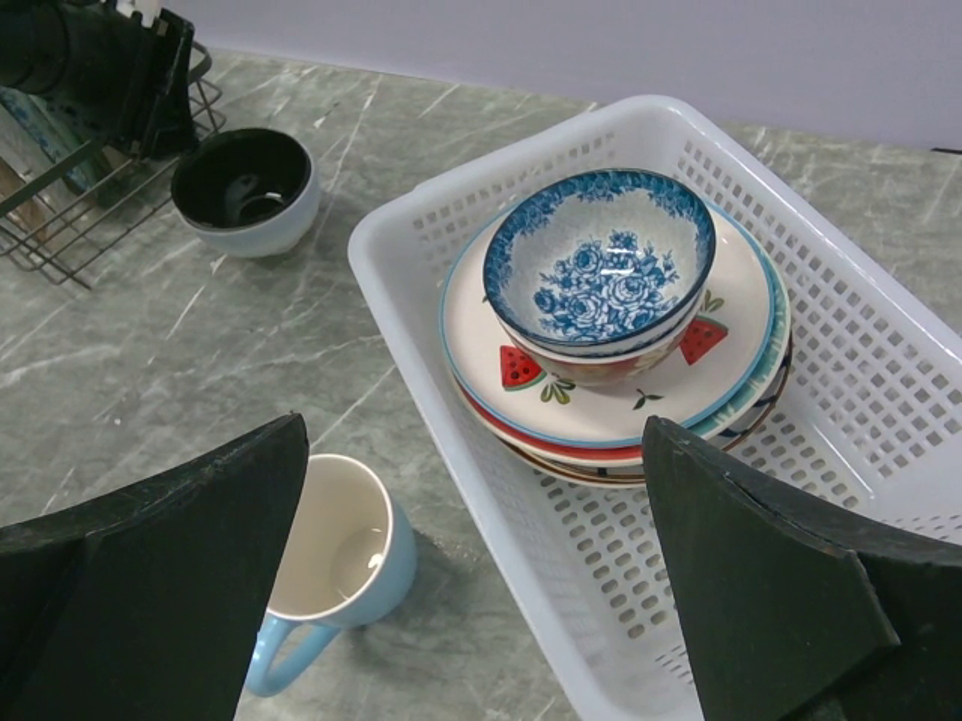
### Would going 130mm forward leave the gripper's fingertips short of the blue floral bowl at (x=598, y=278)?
yes

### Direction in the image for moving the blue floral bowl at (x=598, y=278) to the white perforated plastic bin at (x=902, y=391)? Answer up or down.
down

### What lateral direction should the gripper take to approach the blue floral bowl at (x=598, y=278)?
right

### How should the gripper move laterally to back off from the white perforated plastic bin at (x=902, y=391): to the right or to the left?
left

